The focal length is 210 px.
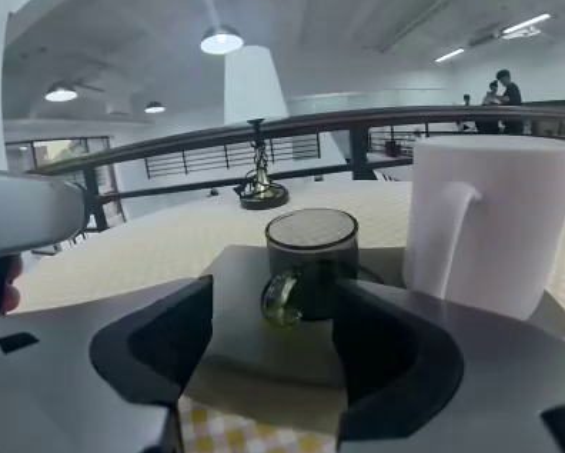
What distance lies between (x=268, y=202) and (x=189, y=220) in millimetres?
188

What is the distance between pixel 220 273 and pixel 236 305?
0.037 m

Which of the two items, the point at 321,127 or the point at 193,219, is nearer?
the point at 193,219

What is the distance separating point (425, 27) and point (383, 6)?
4.339 ft

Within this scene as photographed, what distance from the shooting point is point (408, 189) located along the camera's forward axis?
0.512 meters

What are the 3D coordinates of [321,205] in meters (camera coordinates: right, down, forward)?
(0.088, -0.046, 0.478)

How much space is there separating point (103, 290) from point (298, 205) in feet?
1.311

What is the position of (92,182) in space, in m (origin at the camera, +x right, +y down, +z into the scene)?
(-0.975, -0.180, 0.858)

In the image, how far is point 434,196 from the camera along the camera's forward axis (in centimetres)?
8.3

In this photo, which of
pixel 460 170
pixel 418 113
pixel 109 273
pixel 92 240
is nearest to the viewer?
pixel 460 170

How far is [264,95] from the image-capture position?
0.394 meters

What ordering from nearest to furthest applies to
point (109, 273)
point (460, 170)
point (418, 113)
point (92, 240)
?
point (460, 170) → point (109, 273) → point (92, 240) → point (418, 113)

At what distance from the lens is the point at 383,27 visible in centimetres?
314.5

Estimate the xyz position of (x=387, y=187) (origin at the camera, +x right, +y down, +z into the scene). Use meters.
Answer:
(0.281, -0.094, 0.542)

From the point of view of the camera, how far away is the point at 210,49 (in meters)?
1.833

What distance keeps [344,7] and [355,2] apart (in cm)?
24.3

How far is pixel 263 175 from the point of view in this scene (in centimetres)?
50.4

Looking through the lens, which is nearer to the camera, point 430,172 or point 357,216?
point 430,172

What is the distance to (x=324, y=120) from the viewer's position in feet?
2.474

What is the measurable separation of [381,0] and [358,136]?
157.13 inches

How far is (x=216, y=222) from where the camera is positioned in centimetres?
43.9

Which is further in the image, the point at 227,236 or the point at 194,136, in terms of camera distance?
the point at 194,136

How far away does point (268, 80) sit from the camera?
15.35 inches
